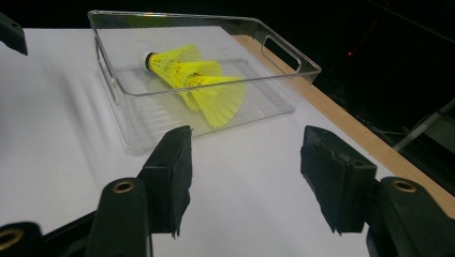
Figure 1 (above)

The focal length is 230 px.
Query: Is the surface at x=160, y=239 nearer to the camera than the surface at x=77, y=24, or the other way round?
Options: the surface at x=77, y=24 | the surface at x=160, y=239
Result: the surface at x=160, y=239
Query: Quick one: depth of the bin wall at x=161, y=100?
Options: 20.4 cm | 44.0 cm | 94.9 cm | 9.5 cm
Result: 20.4 cm
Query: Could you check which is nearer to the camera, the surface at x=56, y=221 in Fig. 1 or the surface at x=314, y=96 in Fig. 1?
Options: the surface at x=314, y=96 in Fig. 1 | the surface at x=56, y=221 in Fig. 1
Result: the surface at x=56, y=221 in Fig. 1
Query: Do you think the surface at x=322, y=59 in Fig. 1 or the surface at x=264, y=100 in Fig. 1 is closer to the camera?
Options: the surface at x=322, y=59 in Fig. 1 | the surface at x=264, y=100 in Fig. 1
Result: the surface at x=264, y=100 in Fig. 1
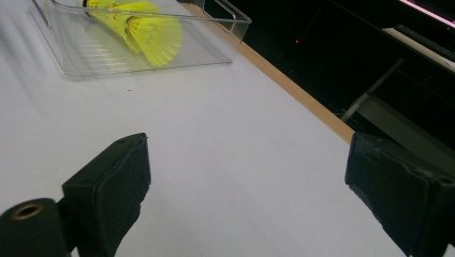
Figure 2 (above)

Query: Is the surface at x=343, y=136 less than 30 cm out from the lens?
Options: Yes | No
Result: No
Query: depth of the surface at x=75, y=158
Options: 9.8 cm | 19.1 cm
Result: 19.1 cm
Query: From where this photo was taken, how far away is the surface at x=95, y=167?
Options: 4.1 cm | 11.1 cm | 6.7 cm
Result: 6.7 cm
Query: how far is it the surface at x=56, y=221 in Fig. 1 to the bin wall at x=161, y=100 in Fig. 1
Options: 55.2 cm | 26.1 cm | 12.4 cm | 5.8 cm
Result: 12.4 cm
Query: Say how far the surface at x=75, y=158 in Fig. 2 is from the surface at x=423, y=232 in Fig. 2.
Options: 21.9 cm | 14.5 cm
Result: 21.9 cm
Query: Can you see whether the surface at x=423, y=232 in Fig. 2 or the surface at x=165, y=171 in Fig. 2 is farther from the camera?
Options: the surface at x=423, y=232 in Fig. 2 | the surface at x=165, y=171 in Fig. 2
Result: the surface at x=165, y=171 in Fig. 2
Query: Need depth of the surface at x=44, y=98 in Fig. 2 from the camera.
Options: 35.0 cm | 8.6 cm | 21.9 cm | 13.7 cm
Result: 21.9 cm
